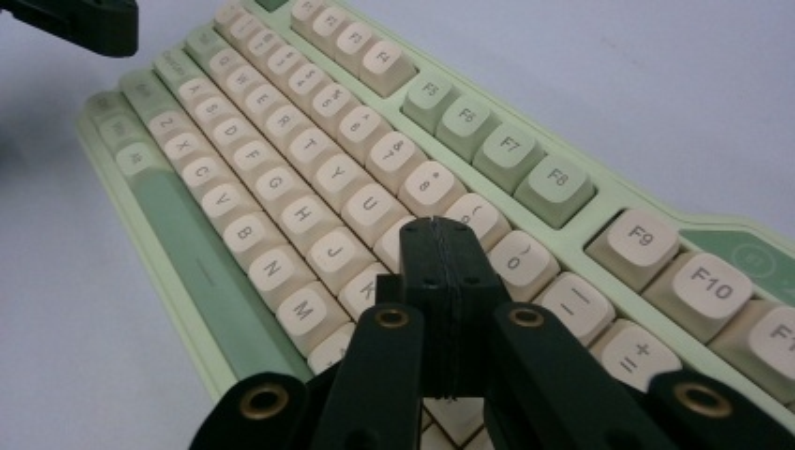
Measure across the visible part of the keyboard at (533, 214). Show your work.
True size ≈ 23.6 cm
Edges: (105, 188), (764, 229)
Apparent size = √((764 − 105)² + (229 − 188)²) = 660 px
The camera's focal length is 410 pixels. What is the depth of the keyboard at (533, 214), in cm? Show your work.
Distance from the camera = focal length × true size / apparent size = 410 × 23.6 / 660 = 14.7 cm
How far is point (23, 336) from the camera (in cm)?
16.8
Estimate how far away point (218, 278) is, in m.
0.14
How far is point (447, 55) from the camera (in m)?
0.21
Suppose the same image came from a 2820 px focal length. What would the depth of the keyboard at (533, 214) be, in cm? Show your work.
Distance from the camera = focal length × true size / apparent size = 2820 × 23.6 / 660 = 100.8 cm
